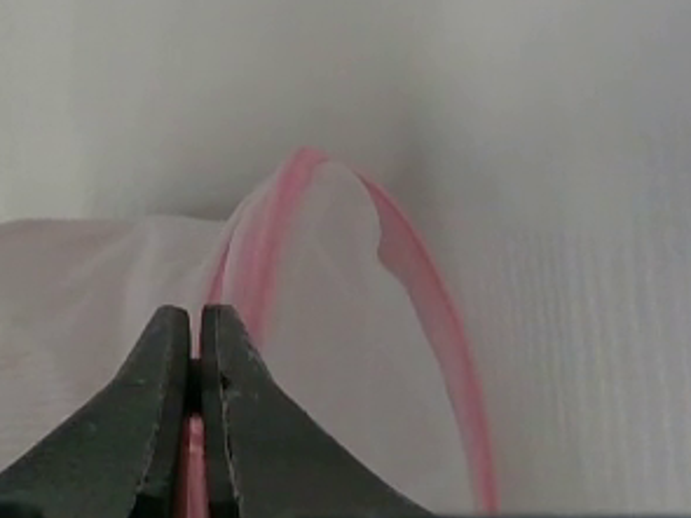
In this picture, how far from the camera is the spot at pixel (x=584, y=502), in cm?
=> about 29.7 cm
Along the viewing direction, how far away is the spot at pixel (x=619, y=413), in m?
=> about 0.293 m
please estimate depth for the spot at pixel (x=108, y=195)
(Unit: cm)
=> about 34.2 cm
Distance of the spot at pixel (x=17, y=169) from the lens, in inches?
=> about 14.0 in
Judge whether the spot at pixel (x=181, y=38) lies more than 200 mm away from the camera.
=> yep
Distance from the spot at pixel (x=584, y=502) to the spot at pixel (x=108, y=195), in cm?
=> about 19.5 cm
